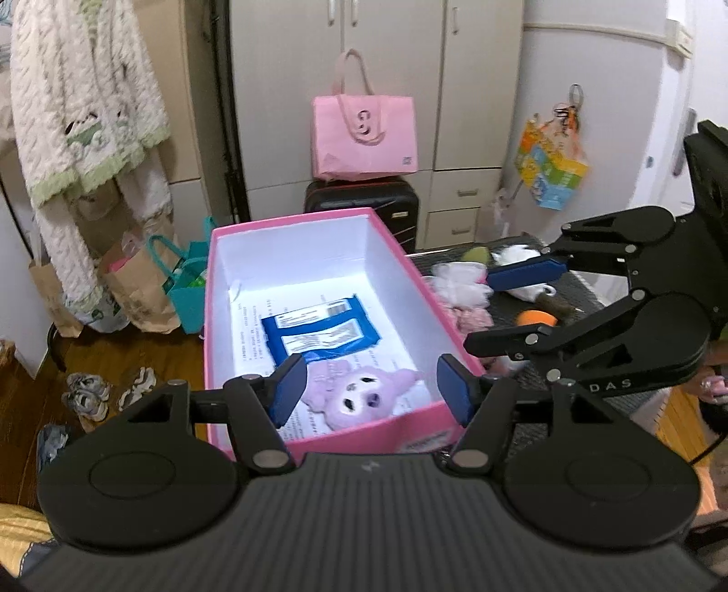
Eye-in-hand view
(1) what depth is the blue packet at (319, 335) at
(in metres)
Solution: approx. 0.386 m
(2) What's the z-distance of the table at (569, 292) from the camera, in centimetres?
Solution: approx. 48.8 cm
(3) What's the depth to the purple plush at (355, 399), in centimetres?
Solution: approx. 29.6 cm
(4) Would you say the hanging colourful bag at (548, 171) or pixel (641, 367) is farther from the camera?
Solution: the hanging colourful bag at (548, 171)
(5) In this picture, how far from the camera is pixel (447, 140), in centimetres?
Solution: approx. 118.4 cm
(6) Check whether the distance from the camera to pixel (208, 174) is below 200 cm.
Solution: yes
